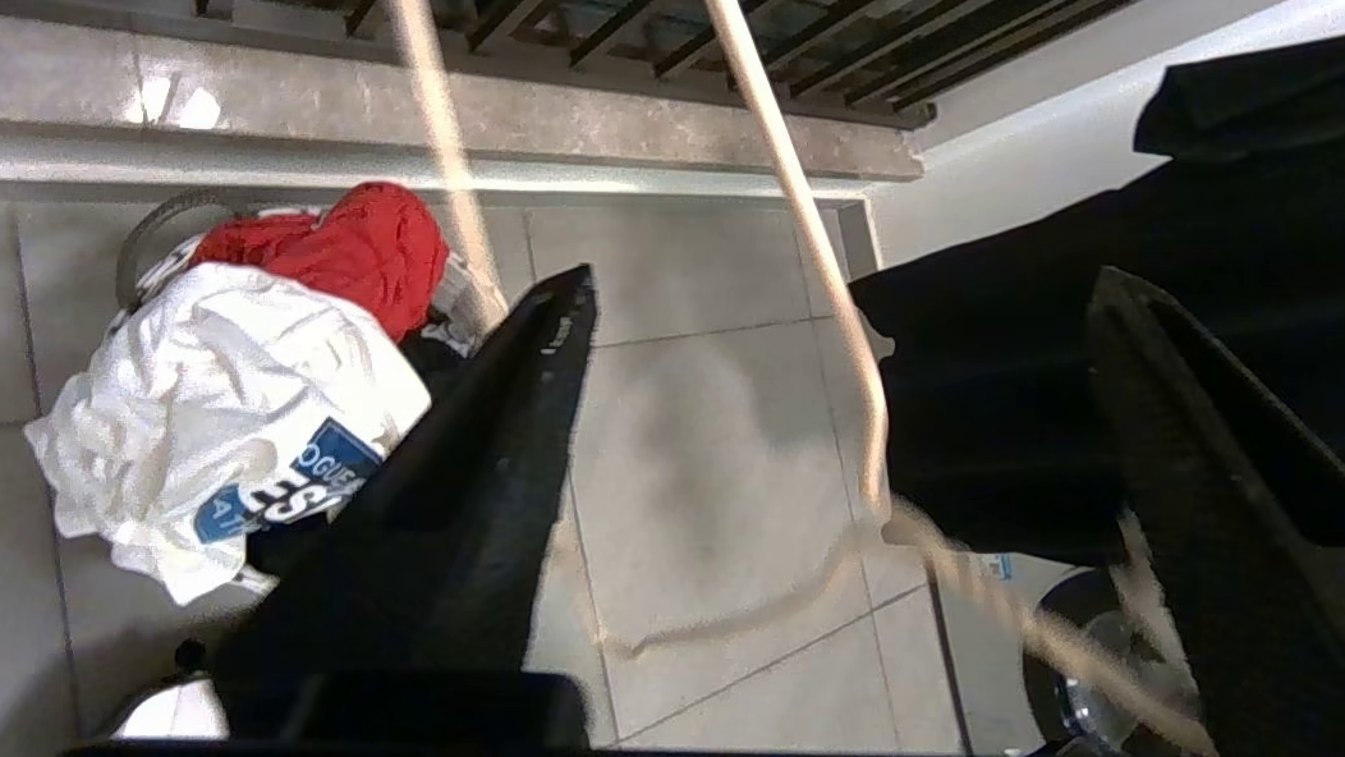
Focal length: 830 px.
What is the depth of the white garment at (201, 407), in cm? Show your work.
True span ≈ 20.2 cm
Edges: (126, 323), (298, 515)
Span in the image = √((298 - 126)² + (515 - 323)²) = 258 px
Depth = focal length · true span / span in the image = 830 · 20.2 / 258 = 65.0 cm
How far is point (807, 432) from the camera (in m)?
1.687
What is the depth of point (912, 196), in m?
1.653
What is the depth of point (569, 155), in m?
1.085
